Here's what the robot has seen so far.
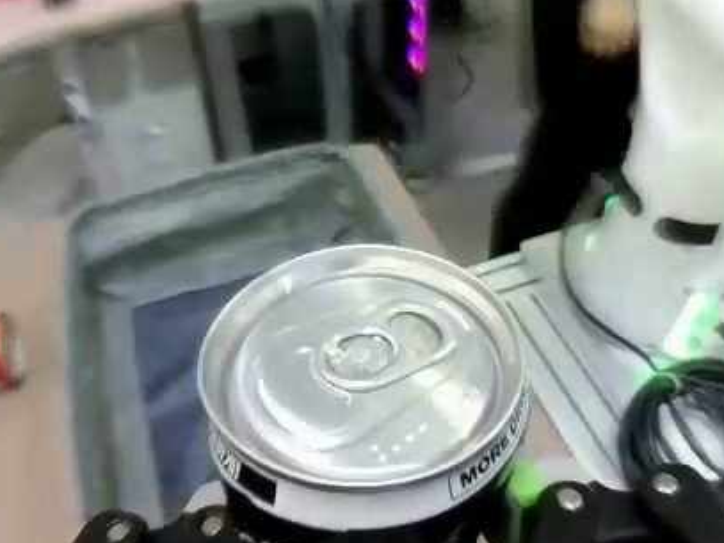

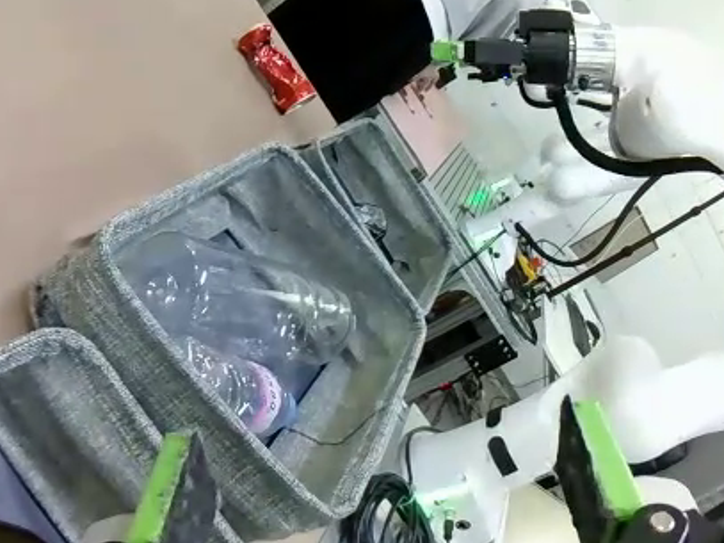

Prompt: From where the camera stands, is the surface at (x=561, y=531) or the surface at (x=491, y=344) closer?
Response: The surface at (x=561, y=531).

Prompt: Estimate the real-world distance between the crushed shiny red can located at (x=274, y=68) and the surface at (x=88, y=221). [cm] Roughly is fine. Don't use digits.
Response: Forty-five centimetres.

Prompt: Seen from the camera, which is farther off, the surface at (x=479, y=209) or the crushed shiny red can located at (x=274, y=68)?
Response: The surface at (x=479, y=209).

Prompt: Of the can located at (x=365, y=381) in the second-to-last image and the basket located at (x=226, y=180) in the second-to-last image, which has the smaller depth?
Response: The can.

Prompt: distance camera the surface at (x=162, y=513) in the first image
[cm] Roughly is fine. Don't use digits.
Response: Thirty-six centimetres.

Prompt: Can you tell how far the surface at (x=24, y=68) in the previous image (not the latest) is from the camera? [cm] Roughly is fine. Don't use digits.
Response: Two hundred fifty-six centimetres.

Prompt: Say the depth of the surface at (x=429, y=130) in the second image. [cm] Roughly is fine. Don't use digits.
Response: Two hundred six centimetres.

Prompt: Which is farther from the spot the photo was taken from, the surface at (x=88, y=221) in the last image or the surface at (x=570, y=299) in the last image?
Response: The surface at (x=570, y=299) in the last image.

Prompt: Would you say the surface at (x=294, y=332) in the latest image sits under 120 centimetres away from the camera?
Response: Yes.

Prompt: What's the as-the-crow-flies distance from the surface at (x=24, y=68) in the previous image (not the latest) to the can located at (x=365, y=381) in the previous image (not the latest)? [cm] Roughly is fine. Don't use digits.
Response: Three hundred five centimetres.

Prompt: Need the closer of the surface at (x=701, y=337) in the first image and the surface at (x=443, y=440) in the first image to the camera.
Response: The surface at (x=443, y=440) in the first image.

